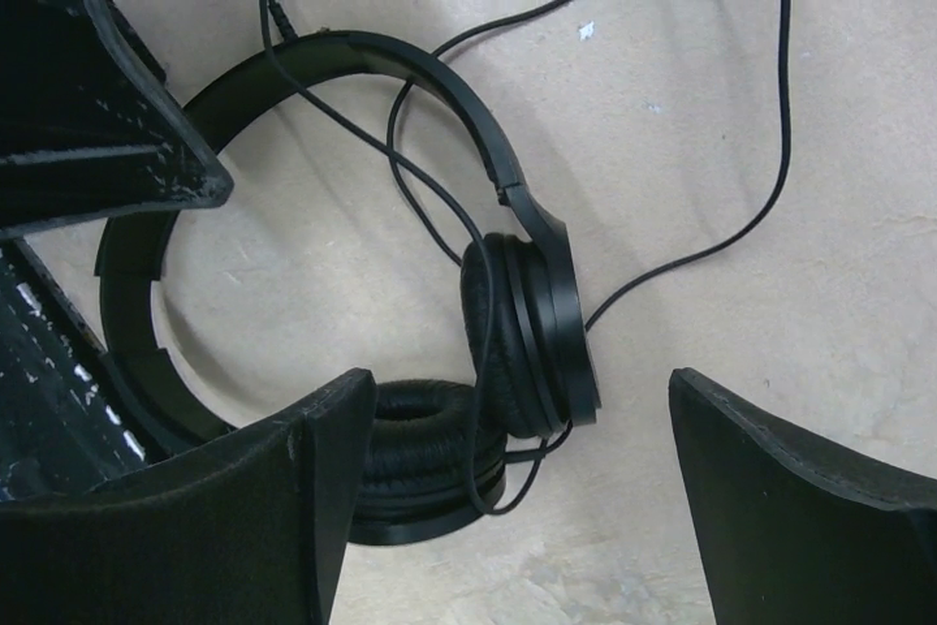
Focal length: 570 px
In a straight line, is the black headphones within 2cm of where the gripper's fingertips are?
No

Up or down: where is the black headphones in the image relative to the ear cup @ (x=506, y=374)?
Down

